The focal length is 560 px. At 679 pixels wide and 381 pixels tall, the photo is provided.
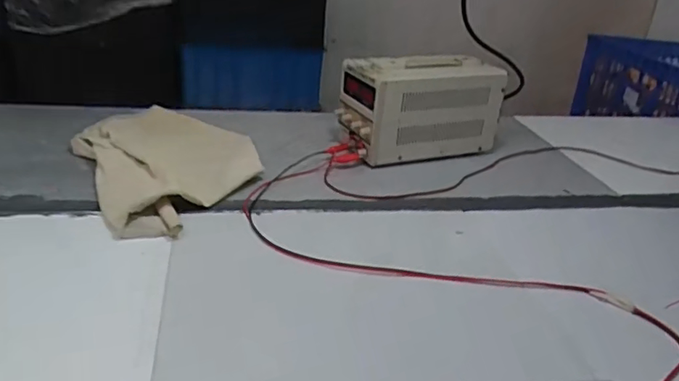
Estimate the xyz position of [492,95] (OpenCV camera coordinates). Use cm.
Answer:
(26.7, -16.6, 97.6)

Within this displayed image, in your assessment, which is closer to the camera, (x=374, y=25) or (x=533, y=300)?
(x=533, y=300)

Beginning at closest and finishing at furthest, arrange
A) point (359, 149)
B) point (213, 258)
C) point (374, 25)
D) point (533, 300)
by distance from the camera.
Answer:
point (533, 300) < point (213, 258) < point (359, 149) < point (374, 25)

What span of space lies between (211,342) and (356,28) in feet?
6.63

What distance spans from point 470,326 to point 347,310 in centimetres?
11.7

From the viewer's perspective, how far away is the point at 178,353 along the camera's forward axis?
0.51 metres

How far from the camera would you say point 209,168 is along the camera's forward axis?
81.0 centimetres

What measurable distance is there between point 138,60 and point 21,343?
1.53 metres

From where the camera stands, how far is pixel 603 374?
20.94 inches

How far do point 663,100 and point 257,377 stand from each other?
163.5 cm

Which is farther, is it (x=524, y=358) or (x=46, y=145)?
(x=46, y=145)

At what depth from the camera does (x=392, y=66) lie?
929 mm

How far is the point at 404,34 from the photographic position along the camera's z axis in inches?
87.18

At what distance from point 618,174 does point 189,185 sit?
0.93m

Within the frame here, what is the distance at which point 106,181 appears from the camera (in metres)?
0.77

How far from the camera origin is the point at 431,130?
3.146 feet

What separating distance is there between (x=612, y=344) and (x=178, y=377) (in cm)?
41.9

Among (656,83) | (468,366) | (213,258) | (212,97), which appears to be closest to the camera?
(468,366)

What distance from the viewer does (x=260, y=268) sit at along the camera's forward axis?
24.44 inches

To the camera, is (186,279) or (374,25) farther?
(374,25)

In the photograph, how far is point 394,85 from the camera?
2.867 ft

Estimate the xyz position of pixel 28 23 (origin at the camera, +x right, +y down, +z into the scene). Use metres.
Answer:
(-0.978, -0.526, 1.765)

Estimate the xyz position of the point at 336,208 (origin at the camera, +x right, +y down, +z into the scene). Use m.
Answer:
(-0.004, 0.025, 0.778)
